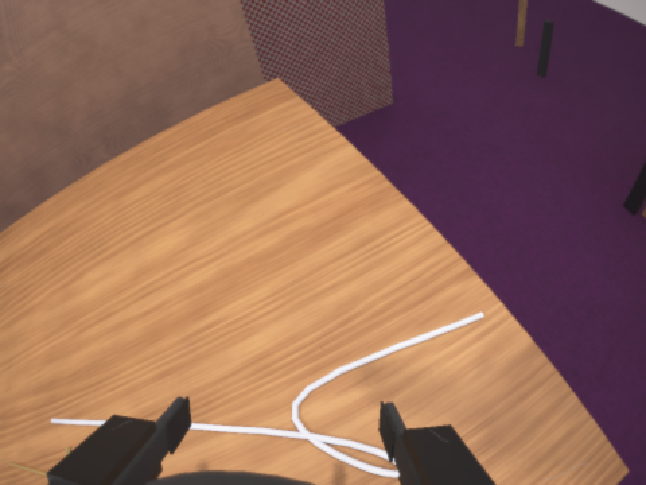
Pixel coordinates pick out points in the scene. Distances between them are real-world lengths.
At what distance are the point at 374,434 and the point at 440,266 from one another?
125 mm

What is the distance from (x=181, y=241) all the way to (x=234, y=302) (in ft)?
0.30

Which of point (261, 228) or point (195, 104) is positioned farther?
point (195, 104)

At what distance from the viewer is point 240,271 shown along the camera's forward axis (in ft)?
0.93

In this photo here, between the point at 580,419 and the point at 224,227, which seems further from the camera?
the point at 224,227

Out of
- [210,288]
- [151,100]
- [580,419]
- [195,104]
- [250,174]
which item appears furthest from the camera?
[195,104]

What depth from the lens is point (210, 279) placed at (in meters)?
0.28

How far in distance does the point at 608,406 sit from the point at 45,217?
138.8cm

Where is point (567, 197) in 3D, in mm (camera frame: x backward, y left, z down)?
(-1280, -999, -183)

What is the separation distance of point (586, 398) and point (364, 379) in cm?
104.5

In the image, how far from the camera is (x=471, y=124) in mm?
1636

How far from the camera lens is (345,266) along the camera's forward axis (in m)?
0.27

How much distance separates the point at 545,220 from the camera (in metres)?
1.24

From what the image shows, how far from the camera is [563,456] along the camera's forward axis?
0.528 feet

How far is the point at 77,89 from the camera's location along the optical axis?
451 mm

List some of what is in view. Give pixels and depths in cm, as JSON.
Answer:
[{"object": "hex key", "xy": [32, 469], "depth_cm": 19.2}]

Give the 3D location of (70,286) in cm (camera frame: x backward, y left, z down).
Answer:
(-30.8, 25.1, 4.4)

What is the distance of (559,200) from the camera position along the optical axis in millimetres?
1280
